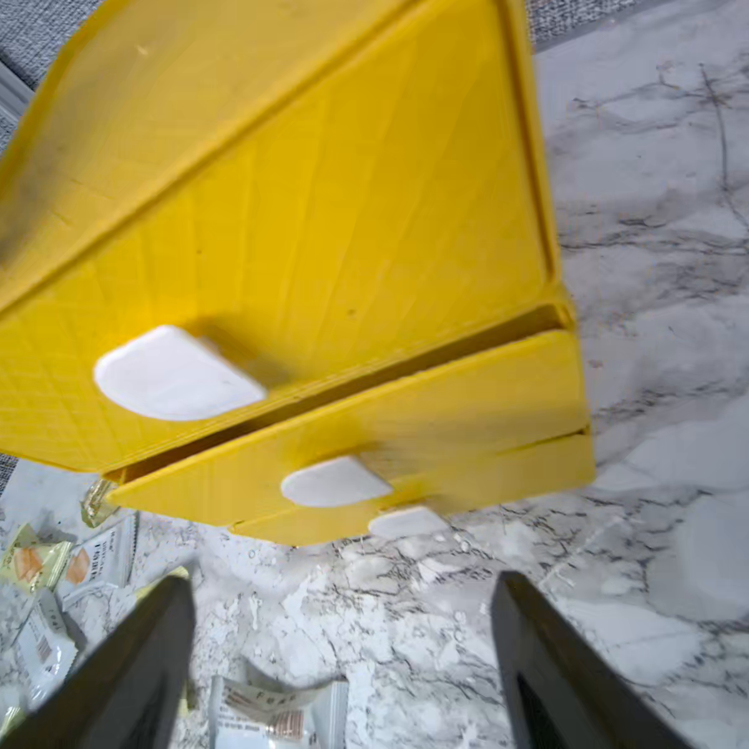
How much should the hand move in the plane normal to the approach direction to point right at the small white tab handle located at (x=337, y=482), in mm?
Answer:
You'd move 2 millimeters to the left and 22 millimeters down.
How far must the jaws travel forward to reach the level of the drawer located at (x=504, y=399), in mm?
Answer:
Estimated 52 millimeters.
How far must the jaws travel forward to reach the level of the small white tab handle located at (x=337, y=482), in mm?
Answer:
Estimated 63 millimeters.
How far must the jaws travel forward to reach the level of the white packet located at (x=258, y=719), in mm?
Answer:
Estimated 62 millimeters.
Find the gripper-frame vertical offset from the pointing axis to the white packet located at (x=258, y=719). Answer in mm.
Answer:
For the arm to point straight at the white packet located at (x=258, y=719), its up/down shift in the gripper frame is 180 millimeters down.
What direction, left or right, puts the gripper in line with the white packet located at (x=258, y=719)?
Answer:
Left, judging by the image.
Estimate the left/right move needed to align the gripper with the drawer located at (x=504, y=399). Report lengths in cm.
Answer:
Should be 5 centimeters to the right.
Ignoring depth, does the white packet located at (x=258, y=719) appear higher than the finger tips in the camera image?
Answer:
No.
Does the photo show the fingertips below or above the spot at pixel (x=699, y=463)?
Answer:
The fingertips appear below the spot at pixel (x=699, y=463) in the photo.
